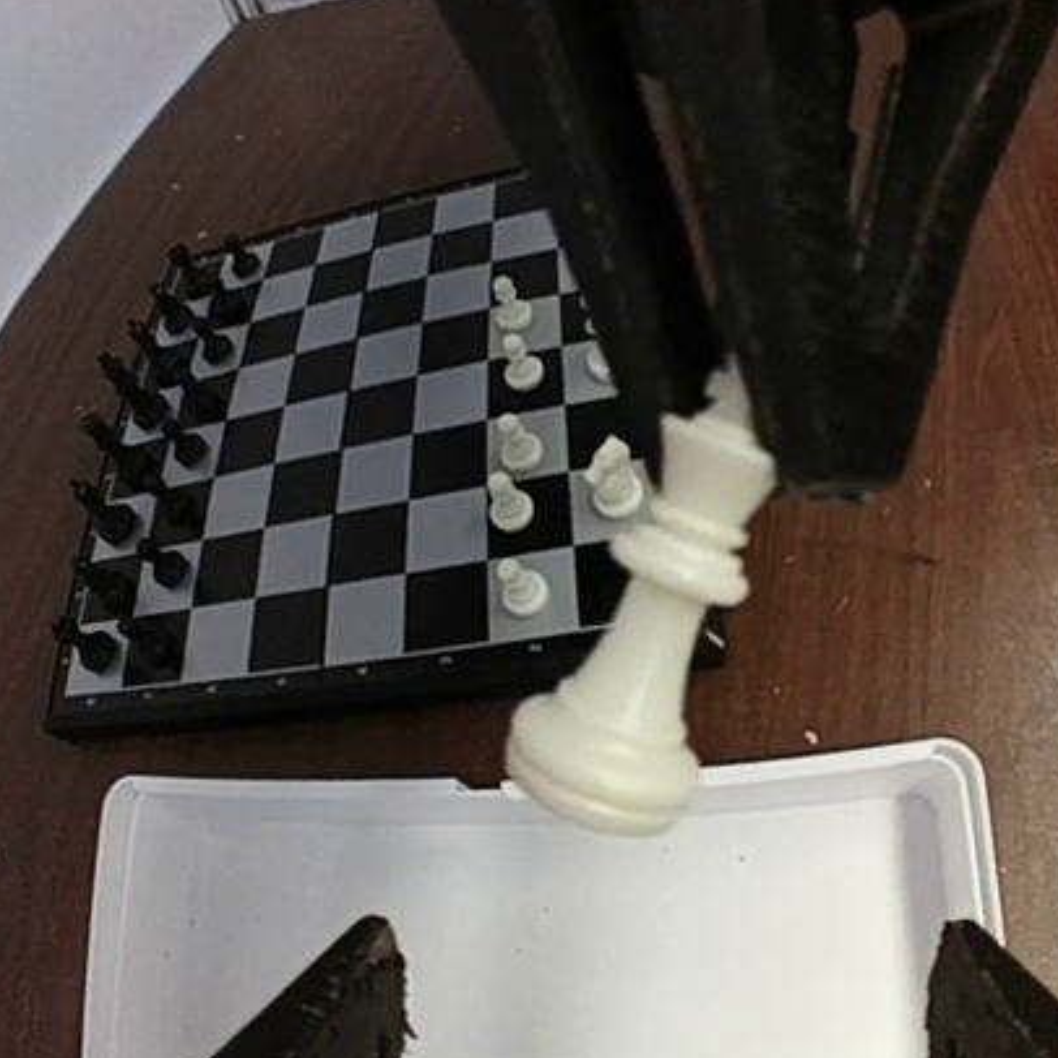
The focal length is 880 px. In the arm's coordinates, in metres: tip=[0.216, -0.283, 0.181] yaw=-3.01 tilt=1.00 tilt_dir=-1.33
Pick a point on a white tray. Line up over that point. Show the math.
White tray: at (730, 965)
Spot straight below the gripper: (762, 998)
Offset right in the image: about -0.010 m
Offset up in the image: about 0.011 m
Image right, in the arm's axes = (cos(yaw), sin(yaw)) = (cos(-3.01), sin(-3.01)) = (-0.991, -0.131)
Image up, in the arm's axes = (-sin(yaw), cos(yaw)) = (0.131, -0.991)
Move = offset right * image right + offset up * image up = -0.010 * (-0.991, -0.131) + 0.011 * (0.131, -0.991) = (0.011, -0.010) m
Target = tip + move = (0.216, -0.283) + (0.011, -0.010) = (0.227, -0.293) m
Distance to move = sqrt(0.011^2 + (-0.010)^2) = 0.015 m
Lined up to begin with (within 0.02 m)? 0.015 < 0.02, so yes
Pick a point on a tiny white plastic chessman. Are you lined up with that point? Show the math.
Tiny white plastic chessman: at (598, 749)
Spot straight below the gripper: (762, 998)
Offset right in the image: about -0.003 m
Offset up in the image: about 0.019 m
Image right, in the arm's axes = (cos(yaw), sin(yaw)) = (cos(-3.01), sin(-3.01)) = (-0.991, -0.131)
Image up, in the arm's axes = (-sin(yaw), cos(yaw)) = (0.131, -0.991)
Move = offset right * image right + offset up * image up = -0.003 * (-0.991, -0.131) + 0.019 * (0.131, -0.991) = (0.005, -0.018) m
Target = tip + move = (0.216, -0.283) + (0.005, -0.018) = (0.221, -0.301) m
Distance to move = sqrt(0.005^2 + (-0.018)^2) = 0.019 m
Lined up (within 0.02 m)? 0.019 < 0.02, so yes
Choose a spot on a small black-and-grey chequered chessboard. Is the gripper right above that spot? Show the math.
Small black-and-grey chequered chessboard: at (342, 553)
Spot straight below the gripper: (762, 998)
Offset right in the image: about -0.151 m
Offset up in the image: about 0.153 m
Image right, in the arm's axes = (cos(yaw), sin(yaw)) = (cos(-3.01), sin(-3.01)) = (-0.991, -0.131)
Image up, in the arm's axes = (-sin(yaw), cos(yaw)) = (0.131, -0.991)
Move = offset right * image right + offset up * image up = -0.151 * (-0.991, -0.131) + 0.153 * (0.131, -0.991) = (0.170, -0.132) m
Target = tip + move = (0.216, -0.283) + (0.170, -0.132) = (0.386, -0.415) m
Distance to move = sqrt(0.170^2 + (-0.132)^2) = 0.215 m
Lined up (within 0.02 m)? 0.215 >= 0.02, so no
